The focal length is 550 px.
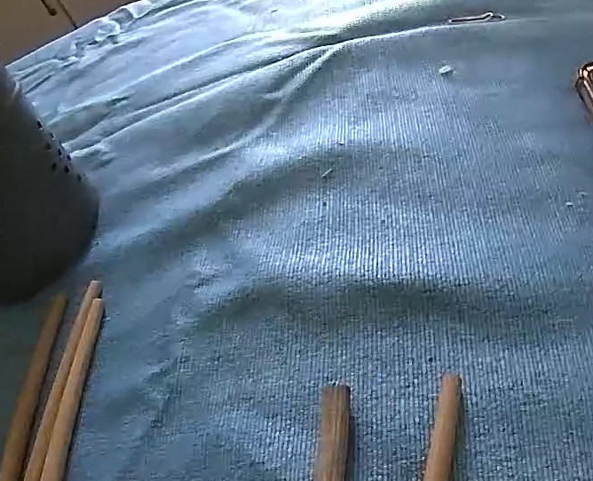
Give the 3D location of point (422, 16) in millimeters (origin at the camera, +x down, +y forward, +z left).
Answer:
(-123, 269, -64)

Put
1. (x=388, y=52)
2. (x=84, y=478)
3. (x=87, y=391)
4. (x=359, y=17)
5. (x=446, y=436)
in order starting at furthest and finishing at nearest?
1. (x=359, y=17)
2. (x=388, y=52)
3. (x=87, y=391)
4. (x=84, y=478)
5. (x=446, y=436)

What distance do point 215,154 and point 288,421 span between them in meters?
0.132

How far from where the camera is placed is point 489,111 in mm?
203

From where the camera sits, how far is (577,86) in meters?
0.199

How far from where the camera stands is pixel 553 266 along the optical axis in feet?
0.487

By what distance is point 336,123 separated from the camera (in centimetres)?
22.3

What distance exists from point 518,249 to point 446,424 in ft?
0.199

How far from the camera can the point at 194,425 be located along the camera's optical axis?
149 mm

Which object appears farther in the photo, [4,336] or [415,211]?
[4,336]

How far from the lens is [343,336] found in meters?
0.154

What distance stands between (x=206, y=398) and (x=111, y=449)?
35mm

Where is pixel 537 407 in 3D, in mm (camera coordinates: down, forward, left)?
(39, 122, -61)

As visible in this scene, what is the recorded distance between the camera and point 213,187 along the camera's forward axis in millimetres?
218

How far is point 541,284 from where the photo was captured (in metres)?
0.145

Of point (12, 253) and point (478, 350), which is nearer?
point (478, 350)

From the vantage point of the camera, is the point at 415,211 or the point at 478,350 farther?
the point at 415,211

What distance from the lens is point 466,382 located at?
13.3 cm

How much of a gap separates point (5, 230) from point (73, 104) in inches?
6.76

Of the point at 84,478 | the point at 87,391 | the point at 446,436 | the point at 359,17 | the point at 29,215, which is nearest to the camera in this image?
the point at 446,436

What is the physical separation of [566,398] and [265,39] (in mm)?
251

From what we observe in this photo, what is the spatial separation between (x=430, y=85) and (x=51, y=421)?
197mm

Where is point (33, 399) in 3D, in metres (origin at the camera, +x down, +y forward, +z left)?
(0.053, 0.175, 0.096)
